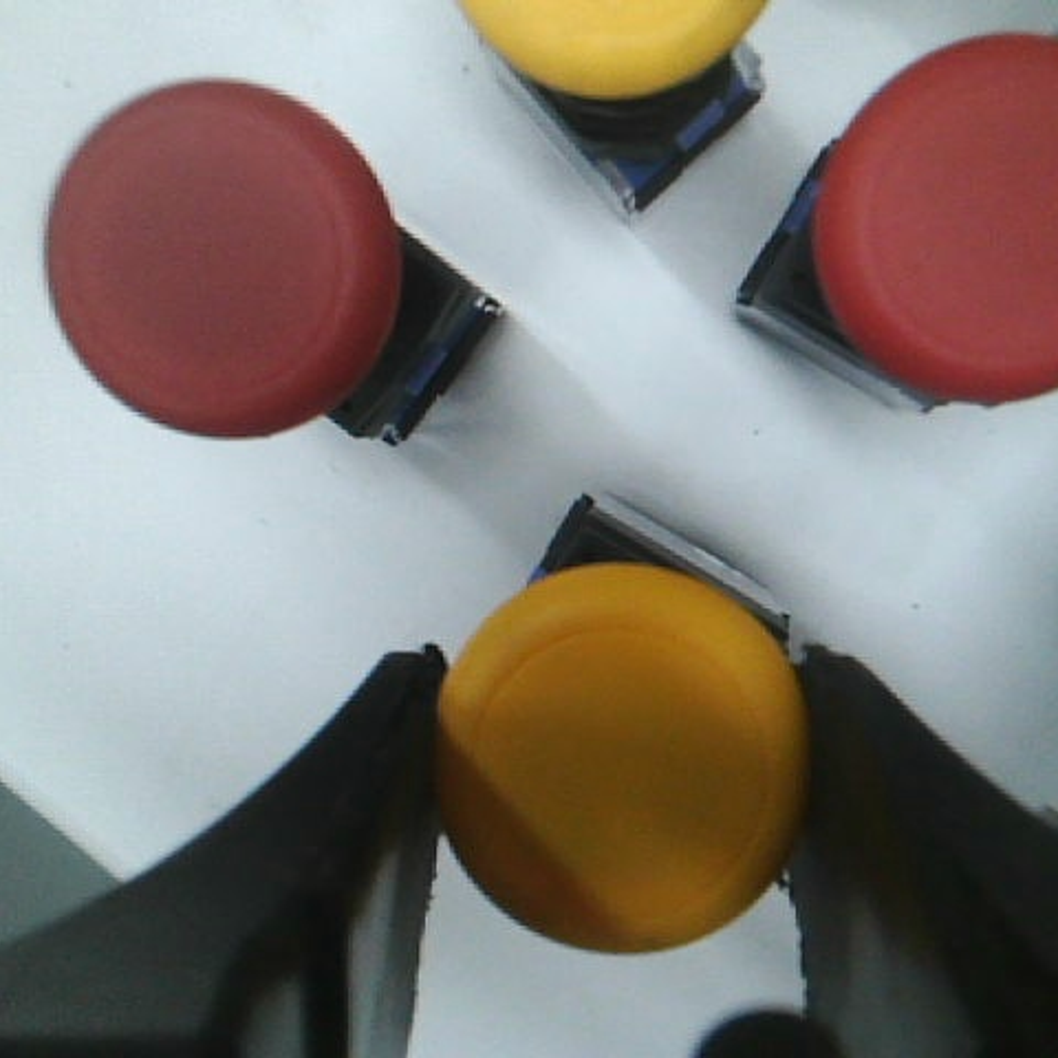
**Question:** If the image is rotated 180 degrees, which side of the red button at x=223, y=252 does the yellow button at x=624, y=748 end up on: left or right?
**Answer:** Left.

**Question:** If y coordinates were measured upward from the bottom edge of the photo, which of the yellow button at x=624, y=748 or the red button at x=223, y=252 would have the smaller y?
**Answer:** The yellow button.

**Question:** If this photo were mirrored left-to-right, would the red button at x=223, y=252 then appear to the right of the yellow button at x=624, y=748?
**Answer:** Yes.

